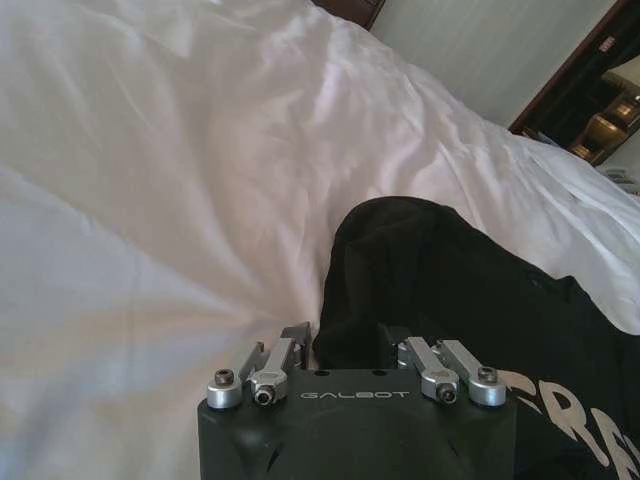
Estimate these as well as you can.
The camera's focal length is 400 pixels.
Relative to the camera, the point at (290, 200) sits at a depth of 30 centimetres.
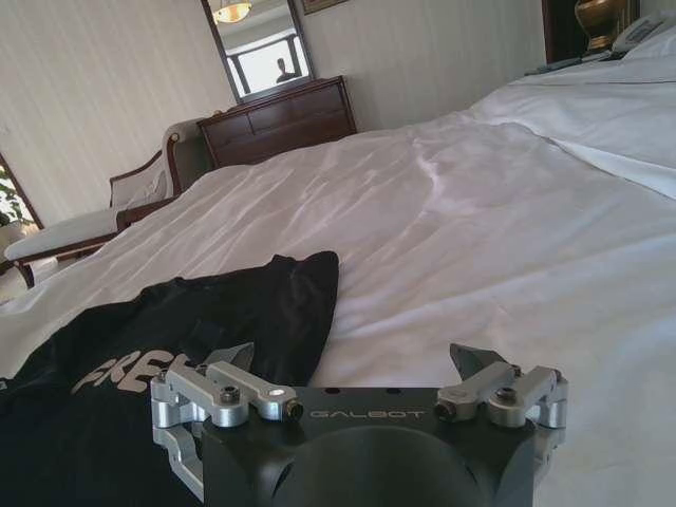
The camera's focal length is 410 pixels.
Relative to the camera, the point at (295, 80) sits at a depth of 342 centimetres.
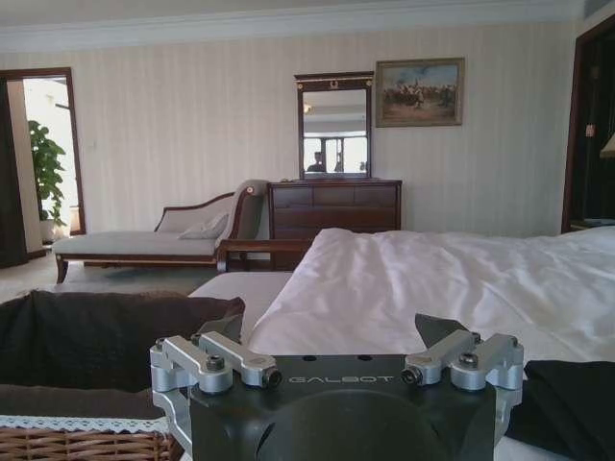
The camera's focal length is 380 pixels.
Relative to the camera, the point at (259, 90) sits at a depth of 370 centimetres.
